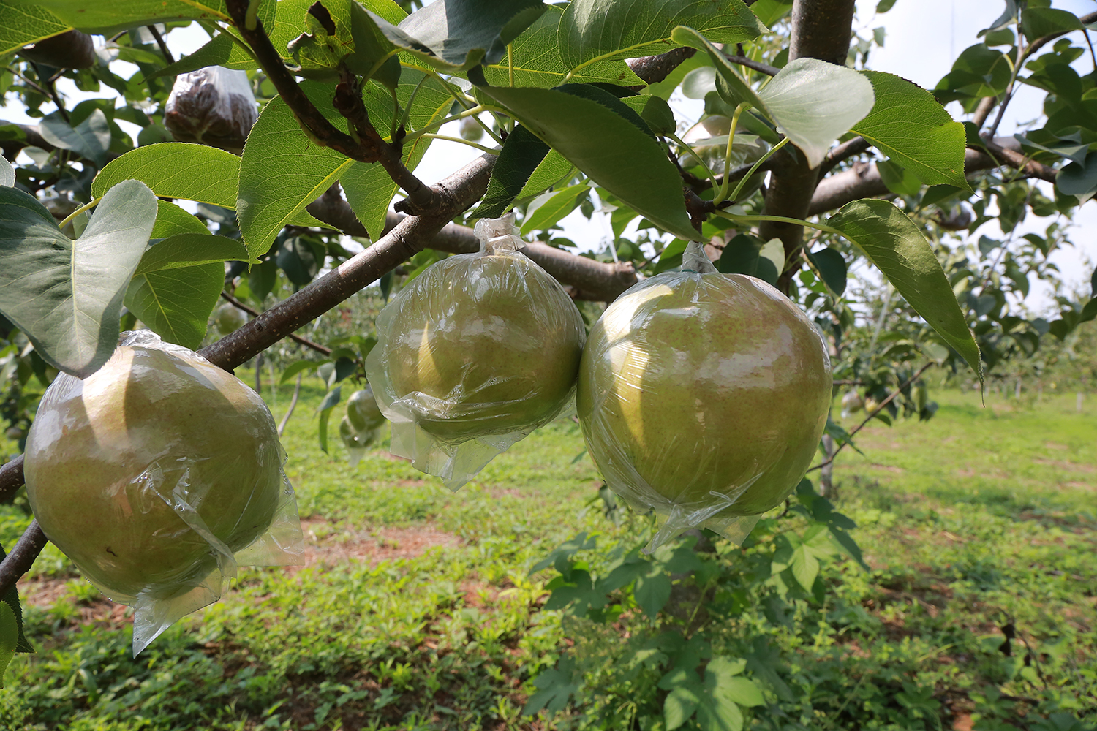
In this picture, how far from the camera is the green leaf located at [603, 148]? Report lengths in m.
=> Approx. 0.236 meters.
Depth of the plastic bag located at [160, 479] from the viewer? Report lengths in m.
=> Approx. 0.296 meters.
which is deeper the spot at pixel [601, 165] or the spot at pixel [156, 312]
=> The spot at pixel [156, 312].
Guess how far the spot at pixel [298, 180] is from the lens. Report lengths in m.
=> Approx. 0.303 meters.
